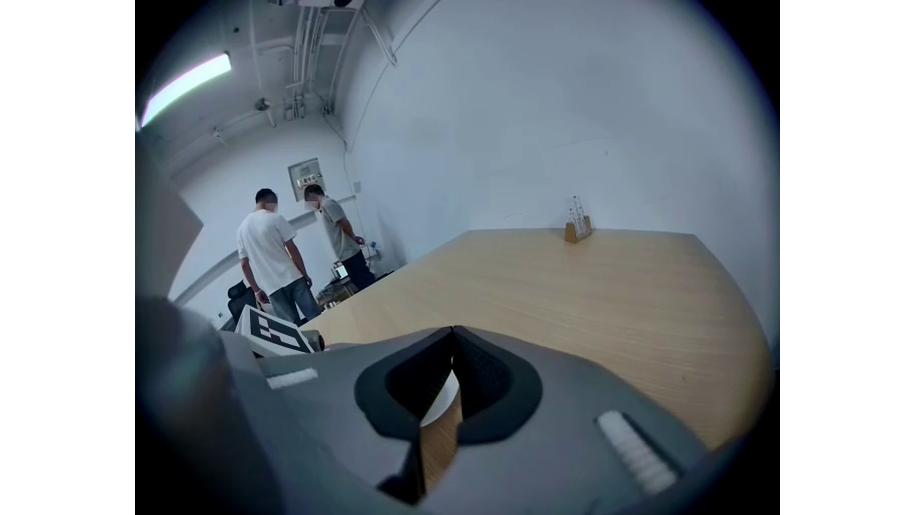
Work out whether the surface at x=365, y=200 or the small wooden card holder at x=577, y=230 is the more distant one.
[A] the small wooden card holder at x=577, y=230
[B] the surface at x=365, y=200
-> [B]
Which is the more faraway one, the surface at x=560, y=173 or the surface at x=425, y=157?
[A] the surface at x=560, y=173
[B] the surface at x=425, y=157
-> [B]
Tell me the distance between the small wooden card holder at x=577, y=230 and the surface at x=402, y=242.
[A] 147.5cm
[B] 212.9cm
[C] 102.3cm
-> [A]
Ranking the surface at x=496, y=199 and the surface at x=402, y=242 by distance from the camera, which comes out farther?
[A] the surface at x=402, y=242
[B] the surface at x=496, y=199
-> [A]
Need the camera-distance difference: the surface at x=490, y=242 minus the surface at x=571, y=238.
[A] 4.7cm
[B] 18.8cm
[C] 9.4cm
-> [B]
